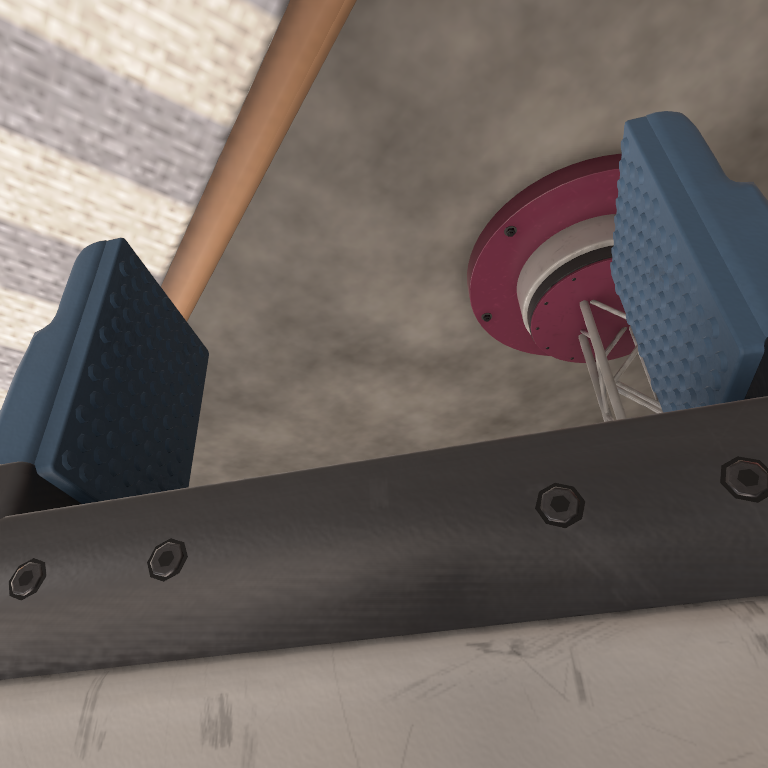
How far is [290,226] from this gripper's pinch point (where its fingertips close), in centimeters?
119.9

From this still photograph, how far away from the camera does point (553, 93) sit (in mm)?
1070

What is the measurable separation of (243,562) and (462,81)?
1124 millimetres

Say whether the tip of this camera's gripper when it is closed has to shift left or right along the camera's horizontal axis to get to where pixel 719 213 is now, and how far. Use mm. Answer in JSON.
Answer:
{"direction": "right", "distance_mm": 48}

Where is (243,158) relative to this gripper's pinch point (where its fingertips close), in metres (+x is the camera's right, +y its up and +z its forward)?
(-0.052, 0.057, 0.100)

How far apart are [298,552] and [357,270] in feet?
4.408

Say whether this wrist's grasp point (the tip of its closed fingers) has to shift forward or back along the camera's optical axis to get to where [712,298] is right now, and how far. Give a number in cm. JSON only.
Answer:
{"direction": "back", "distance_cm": 4.7}

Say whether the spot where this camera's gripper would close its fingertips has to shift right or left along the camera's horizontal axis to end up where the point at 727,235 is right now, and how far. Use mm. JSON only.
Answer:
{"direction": "right", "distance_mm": 48}

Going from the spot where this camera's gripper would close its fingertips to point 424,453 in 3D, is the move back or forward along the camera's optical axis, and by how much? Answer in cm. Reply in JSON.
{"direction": "back", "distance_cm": 5.9}

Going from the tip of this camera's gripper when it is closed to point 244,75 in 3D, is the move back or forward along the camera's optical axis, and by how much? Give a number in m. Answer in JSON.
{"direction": "forward", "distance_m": 0.068}

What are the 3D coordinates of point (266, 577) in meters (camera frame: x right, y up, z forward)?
(-0.012, -0.020, 0.065)

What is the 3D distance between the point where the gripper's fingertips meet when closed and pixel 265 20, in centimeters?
10.4

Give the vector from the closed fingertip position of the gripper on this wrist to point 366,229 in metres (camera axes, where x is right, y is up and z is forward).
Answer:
(-0.036, 0.296, 1.160)

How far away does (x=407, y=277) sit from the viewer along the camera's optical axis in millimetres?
1405

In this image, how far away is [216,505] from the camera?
7.2 cm

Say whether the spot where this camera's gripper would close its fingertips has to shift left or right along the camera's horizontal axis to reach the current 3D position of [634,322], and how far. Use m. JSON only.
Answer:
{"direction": "right", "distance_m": 0.049}

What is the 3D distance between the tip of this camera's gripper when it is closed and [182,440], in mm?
57

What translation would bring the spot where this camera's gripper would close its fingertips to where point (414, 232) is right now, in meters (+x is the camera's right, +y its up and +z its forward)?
(0.065, 0.293, 1.173)

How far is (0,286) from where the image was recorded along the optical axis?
0.864ft

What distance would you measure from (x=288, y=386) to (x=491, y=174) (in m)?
0.818
